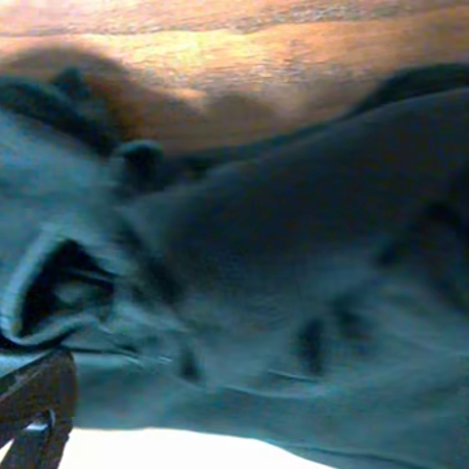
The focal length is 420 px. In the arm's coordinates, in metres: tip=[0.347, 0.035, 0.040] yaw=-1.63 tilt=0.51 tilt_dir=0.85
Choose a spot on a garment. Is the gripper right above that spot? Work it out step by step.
Garment: pixel (270, 280)
Where the gripper would land: (335, 332)
Gap right in the picture ≈ -0.019 m
Gap up in the picture ≈ 0.016 m
Picture right, in the arm's axes = (cos(yaw), sin(yaw)) = (cos(-1.63), sin(-1.63)) = (-0.059, -0.998)
Picture up, in the arm's axes = (-sin(yaw), cos(yaw)) = (0.998, -0.059)
Move = gap right × picture right + gap up × picture up = -0.019 × (-0.059, -0.998) + 0.016 × (0.998, -0.059) = (0.017, 0.018) m
Target = tip + move = (0.347, 0.035) + (0.017, 0.018) = (0.364, 0.053) m
Length of the move = √(0.017² + 0.018²) = 0.025 m
Lined up (within 0.02 m)? 0.025 ≥ 0.02, so no
